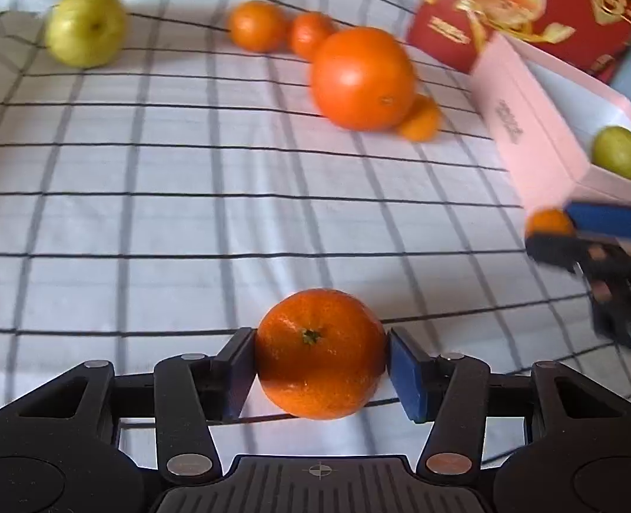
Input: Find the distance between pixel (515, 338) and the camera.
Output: approximately 22.0 centimeters
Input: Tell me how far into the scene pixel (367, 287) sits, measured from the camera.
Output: approximately 21.4 centimeters
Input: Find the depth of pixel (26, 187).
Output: approximately 19.1 centimeters
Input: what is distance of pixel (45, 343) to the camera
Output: approximately 15.2 centimeters
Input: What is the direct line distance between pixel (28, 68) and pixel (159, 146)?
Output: approximately 13.6 centimeters
